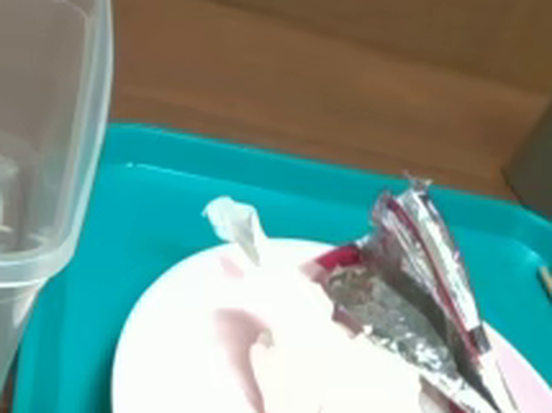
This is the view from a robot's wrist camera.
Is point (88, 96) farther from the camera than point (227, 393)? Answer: nope
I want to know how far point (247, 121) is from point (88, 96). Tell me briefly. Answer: Approximately 242 mm.
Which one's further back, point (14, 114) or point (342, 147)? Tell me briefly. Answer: Probably point (342, 147).
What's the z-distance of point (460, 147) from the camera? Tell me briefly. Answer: Depth: 561 mm.
